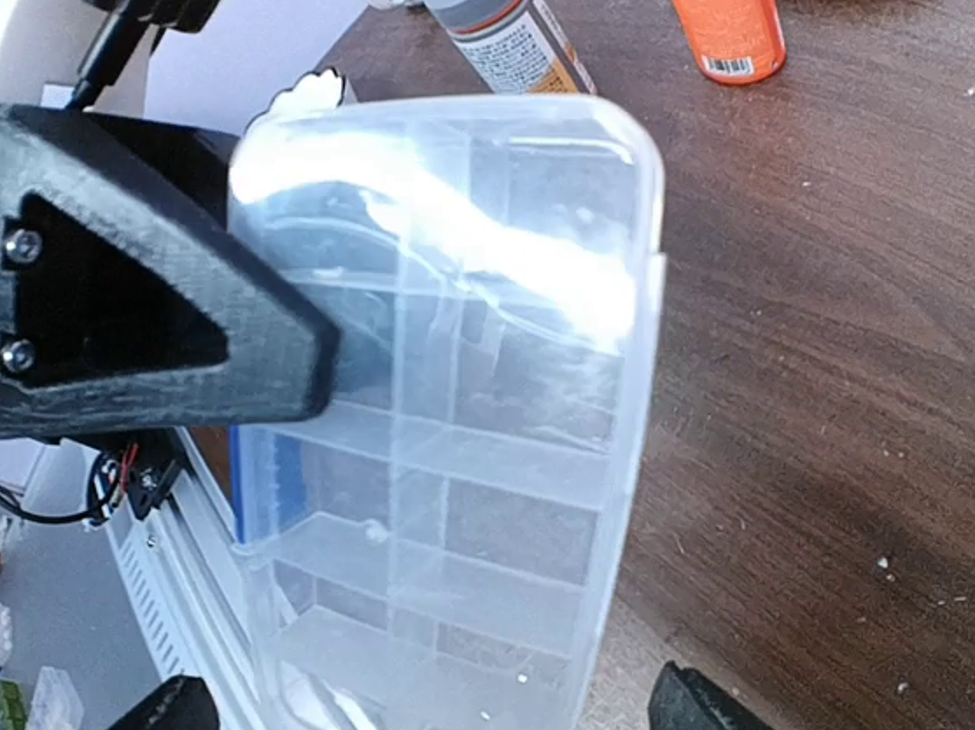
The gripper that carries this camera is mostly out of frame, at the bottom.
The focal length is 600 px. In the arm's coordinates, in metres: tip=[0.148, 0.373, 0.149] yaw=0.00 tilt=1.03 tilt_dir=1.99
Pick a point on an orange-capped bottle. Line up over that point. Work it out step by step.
Orange-capped bottle: at (727, 14)
Where the gripper would land: (463, 710)
Offset right in the image ≈ 0.119 m
Offset up in the image ≈ 0.266 m
Image right, in the arm's axes = (cos(yaw), sin(yaw)) = (cos(0.00), sin(0.00)) = (1.000, 0.000)
Image up, in the arm's axes = (-sin(yaw), cos(yaw)) = (0.000, 1.000)
Move = offset right × image right + offset up × image up = 0.119 × (1.000, 0.000) + 0.266 × (0.000, 1.000) = (0.119, 0.266) m
Target = tip + move = (0.148, 0.373) + (0.119, 0.266) = (0.267, 0.639) m
Distance to move = √(0.119² + 0.266²) = 0.291 m
Lined up to begin with (within 0.02 m)? 0.291 ≥ 0.02, so no
